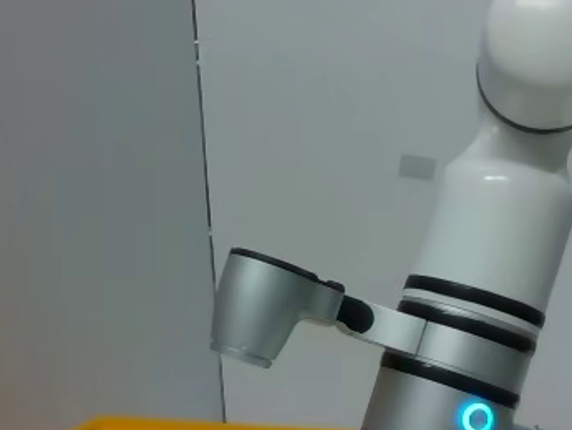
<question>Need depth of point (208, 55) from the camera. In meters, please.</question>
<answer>Along the camera's viewing axis, point (208, 55) is 0.945 meters out.</answer>
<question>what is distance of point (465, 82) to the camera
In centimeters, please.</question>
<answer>Point (465, 82) sits 88.0 centimeters from the camera.</answer>
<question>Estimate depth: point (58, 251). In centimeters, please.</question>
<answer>From the viewpoint of this photo, point (58, 251) is 72.0 centimeters away.</answer>
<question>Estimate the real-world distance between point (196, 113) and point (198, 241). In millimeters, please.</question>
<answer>The estimated distance from point (198, 241) to point (196, 113) is 120 millimeters.</answer>
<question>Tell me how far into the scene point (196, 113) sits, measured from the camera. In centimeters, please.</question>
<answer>In camera coordinates, point (196, 113) has a depth of 94.4 centimeters.</answer>
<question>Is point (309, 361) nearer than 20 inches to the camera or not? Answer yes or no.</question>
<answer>No</answer>
